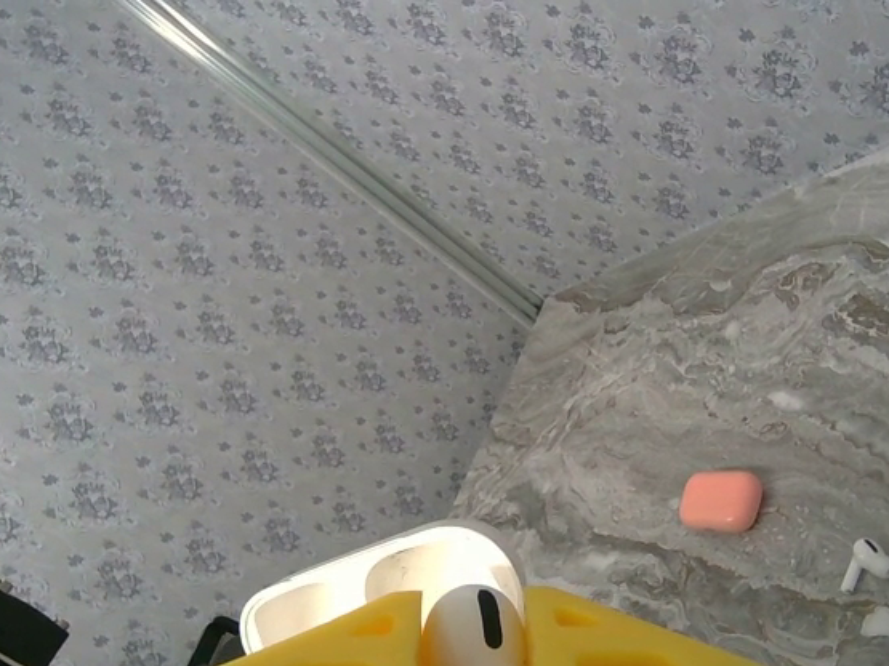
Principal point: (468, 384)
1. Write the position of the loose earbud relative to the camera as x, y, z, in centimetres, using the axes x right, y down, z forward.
22.0, 9.9, 34.1
